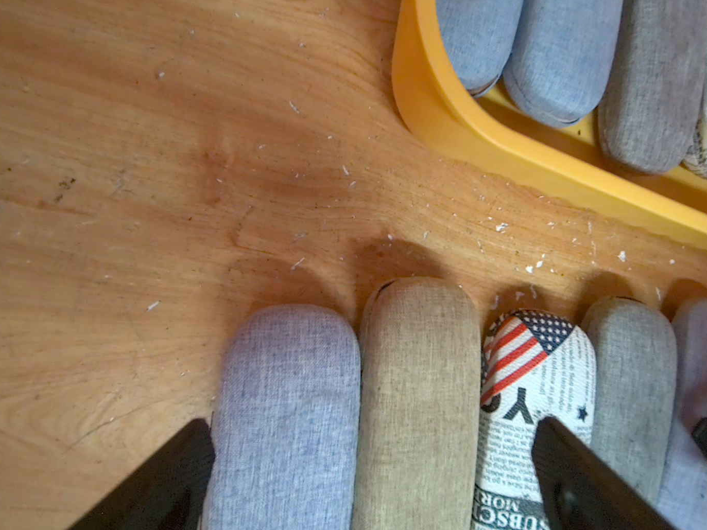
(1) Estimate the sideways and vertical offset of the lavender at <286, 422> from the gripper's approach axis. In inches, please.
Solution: 1.3 to the left, then 1.5 down
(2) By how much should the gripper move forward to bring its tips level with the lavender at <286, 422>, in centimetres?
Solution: 3.3
